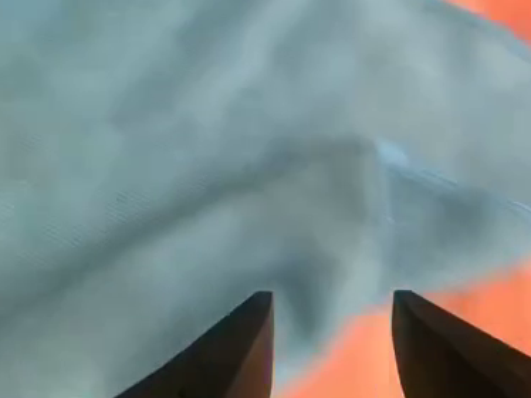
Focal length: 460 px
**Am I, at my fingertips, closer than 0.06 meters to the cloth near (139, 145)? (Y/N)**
N

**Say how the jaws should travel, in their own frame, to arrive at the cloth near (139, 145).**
left 0.068 meters; up 0.026 meters; forward 0.075 meters

